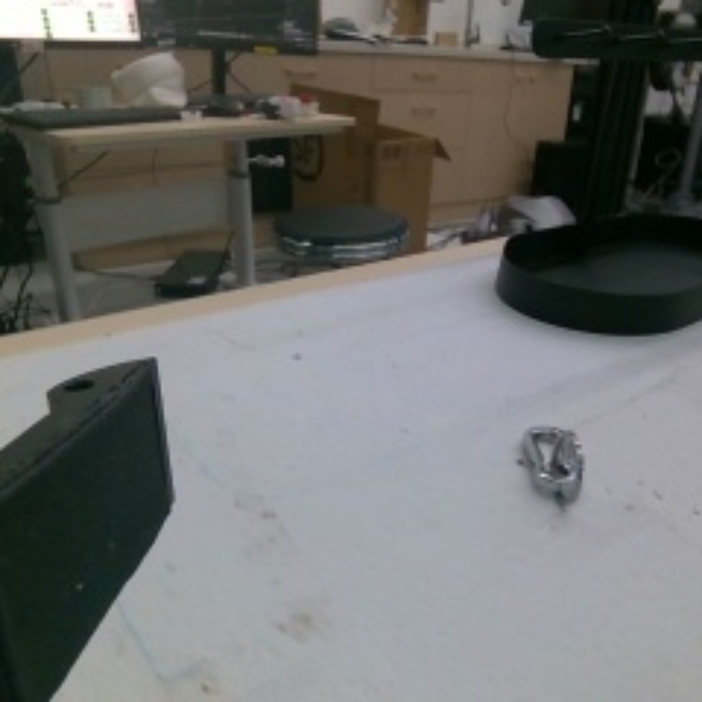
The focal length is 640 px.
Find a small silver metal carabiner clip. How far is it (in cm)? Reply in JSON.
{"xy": [560, 469], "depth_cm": 27.4}
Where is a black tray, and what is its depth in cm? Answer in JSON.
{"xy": [636, 273], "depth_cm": 55.1}
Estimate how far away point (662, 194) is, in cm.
383.5
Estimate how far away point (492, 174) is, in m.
3.345
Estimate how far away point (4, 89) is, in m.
1.477
